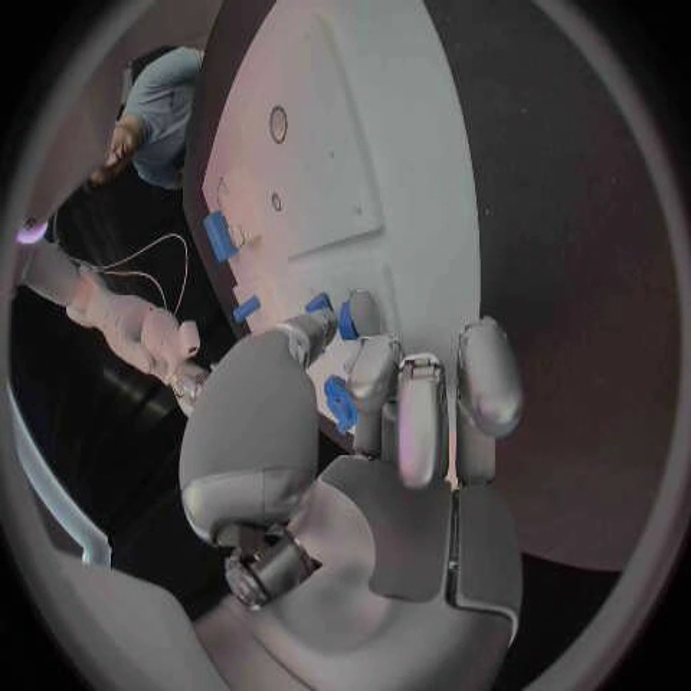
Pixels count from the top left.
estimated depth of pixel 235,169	147 millimetres
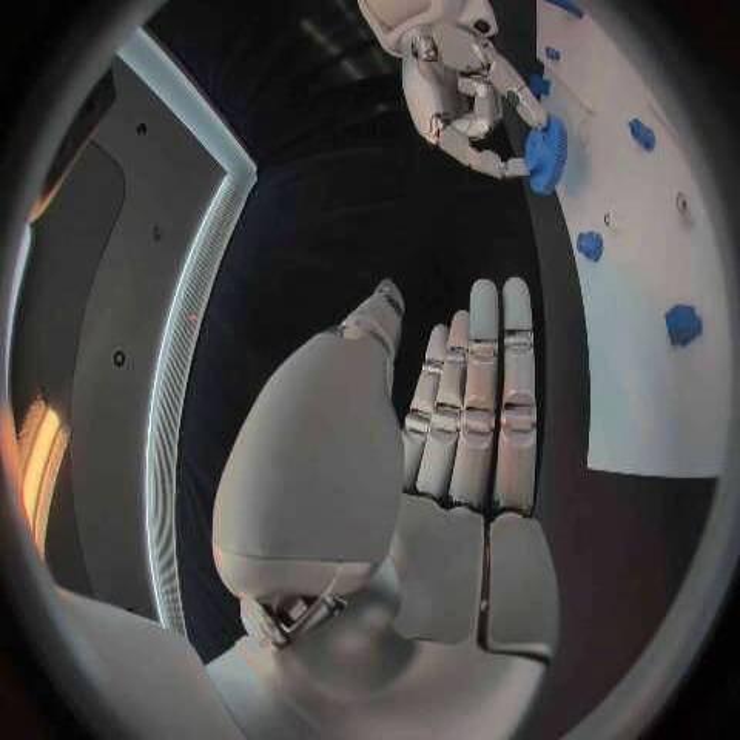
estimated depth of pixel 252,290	784 millimetres
